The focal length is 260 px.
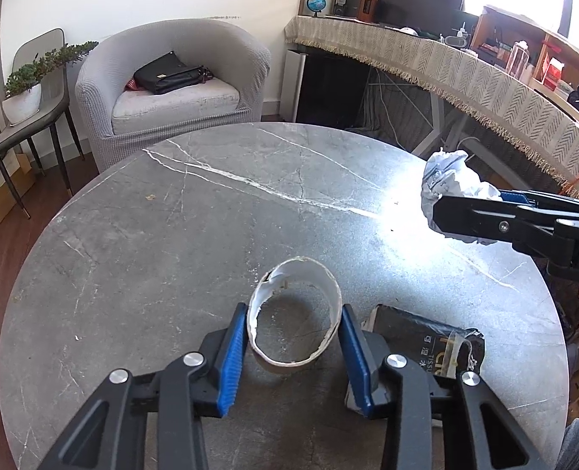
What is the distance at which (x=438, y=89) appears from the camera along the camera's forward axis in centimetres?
64.1

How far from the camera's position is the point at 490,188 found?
4.51 inches

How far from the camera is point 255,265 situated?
0.511ft

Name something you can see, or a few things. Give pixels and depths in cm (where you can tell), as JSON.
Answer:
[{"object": "grey marble tabletop", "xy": [168, 234], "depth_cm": 16.4}, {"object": "cardboard ring", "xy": [295, 319]}]

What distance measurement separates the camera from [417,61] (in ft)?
2.180

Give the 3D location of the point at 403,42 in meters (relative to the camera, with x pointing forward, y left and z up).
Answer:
(0.677, -0.400, 0.696)

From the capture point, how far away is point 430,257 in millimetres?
178

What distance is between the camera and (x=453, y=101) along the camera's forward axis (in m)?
0.612

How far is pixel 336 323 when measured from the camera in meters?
0.110

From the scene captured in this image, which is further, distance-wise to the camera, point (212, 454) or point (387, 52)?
point (387, 52)

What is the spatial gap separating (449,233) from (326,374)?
94 millimetres

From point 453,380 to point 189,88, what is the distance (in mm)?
1104

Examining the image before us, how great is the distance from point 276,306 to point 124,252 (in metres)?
0.107

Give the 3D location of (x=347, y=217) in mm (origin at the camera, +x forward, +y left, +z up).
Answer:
(196, -44, 13)

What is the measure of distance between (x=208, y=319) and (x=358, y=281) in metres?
0.092

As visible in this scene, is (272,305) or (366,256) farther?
(366,256)

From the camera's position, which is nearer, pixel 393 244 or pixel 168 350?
pixel 168 350

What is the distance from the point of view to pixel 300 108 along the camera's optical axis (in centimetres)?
137.0
